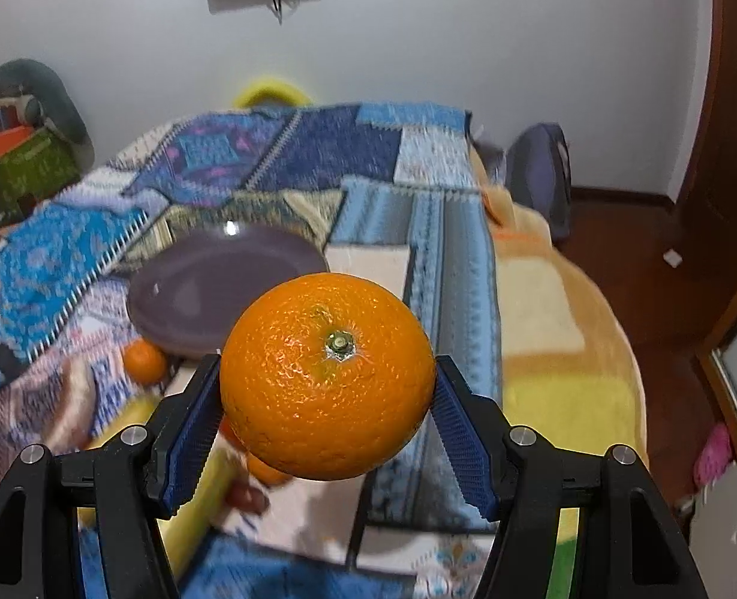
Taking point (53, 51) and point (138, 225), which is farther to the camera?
point (53, 51)

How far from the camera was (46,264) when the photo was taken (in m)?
0.327

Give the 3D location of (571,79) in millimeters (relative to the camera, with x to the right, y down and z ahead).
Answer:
(875, -870, 1166)

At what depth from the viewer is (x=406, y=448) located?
23.6cm

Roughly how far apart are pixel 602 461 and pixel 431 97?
1.441 meters

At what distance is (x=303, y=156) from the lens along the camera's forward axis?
0.537m

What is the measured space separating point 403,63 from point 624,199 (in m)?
1.358

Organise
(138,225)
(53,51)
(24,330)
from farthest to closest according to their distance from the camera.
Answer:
(53,51) > (138,225) > (24,330)

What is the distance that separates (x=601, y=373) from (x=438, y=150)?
0.385 m

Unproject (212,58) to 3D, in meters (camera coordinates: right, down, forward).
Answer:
(-0.562, -0.896, 1.079)

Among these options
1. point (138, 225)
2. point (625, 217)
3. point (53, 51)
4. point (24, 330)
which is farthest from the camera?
point (625, 217)

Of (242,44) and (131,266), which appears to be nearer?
(131,266)

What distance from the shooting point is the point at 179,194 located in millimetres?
465

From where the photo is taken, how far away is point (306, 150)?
21.34 inches

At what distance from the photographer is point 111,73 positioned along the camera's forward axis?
1.031 m

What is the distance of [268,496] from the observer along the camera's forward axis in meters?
0.208

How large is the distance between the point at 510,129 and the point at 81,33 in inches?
72.99

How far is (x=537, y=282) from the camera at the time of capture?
1.117ft

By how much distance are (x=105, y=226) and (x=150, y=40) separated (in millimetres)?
1157

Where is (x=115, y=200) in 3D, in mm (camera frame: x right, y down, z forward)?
(-379, -146, 450)

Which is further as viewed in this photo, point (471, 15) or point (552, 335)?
point (471, 15)

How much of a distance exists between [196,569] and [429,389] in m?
0.192

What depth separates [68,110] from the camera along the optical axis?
102.0 cm
